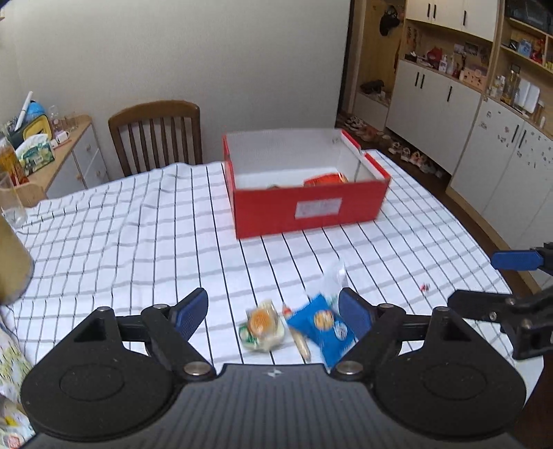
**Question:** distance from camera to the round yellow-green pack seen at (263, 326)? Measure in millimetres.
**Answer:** 302 millimetres

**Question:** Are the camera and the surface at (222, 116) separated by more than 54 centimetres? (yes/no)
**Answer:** yes

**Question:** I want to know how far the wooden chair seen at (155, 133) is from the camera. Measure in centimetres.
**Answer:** 107.3 centimetres

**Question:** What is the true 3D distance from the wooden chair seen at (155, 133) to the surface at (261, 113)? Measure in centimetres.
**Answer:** 53.5 centimetres

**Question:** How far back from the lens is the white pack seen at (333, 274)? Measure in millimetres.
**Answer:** 360 millimetres

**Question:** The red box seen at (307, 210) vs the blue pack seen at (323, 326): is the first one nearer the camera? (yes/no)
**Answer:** no

